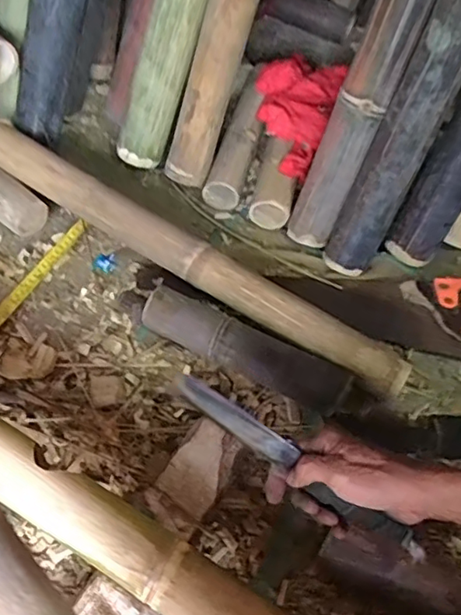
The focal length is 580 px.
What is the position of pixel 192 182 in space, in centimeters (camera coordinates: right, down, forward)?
(-5.7, -17.8, 86.7)

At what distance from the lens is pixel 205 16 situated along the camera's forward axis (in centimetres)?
77.1

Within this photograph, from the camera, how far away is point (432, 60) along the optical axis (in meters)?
0.676

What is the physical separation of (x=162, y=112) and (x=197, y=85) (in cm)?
6.7

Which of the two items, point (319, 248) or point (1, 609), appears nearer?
point (1, 609)

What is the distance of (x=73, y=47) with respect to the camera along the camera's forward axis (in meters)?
0.809

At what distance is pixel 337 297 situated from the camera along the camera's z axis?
30.91 inches

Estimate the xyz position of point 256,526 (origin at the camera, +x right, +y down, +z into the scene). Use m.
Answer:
(0.030, 0.243, 0.617)

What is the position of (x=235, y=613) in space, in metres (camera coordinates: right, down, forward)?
(0.005, 0.267, 0.474)

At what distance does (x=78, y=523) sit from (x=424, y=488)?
30.4 centimetres

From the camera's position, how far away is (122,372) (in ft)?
2.323

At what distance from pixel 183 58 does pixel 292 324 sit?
0.382m

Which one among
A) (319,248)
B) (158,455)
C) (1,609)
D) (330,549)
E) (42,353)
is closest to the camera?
(1,609)

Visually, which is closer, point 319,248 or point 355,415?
point 355,415

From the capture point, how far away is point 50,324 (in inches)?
29.24

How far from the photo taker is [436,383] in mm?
737

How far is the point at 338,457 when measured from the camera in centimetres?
48.9

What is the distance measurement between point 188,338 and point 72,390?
15.6 centimetres

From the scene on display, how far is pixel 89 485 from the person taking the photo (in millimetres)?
523

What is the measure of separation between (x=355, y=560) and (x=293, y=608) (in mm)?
85

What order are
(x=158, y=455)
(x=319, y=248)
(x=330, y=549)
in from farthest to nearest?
(x=319, y=248) > (x=158, y=455) > (x=330, y=549)

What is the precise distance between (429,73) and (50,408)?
1.867 feet
